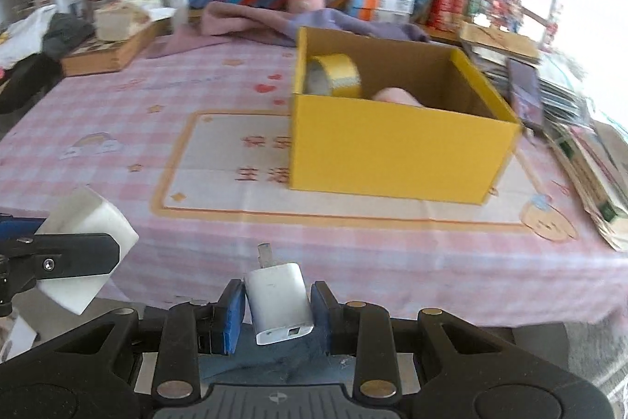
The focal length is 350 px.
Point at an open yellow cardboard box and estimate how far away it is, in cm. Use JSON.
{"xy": [394, 157], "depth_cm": 33.0}
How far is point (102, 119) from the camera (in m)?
0.48
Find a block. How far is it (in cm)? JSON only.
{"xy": [80, 292], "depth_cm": 13.6}
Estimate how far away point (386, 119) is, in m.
0.30
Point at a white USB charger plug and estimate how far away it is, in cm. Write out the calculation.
Pixel: (278, 304)
Opposite edges: (247, 298), (305, 285)
Apparent size = √((305 − 247)² + (298 − 285)²) = 59 px
Physical size ≈ 2.3 cm
Distance = focal length × physical size / apparent size = 350 × 2.3 / 59 = 13.6 cm
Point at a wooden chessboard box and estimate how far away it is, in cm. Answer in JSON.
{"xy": [107, 53], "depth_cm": 58.2}
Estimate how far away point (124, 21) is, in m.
0.58
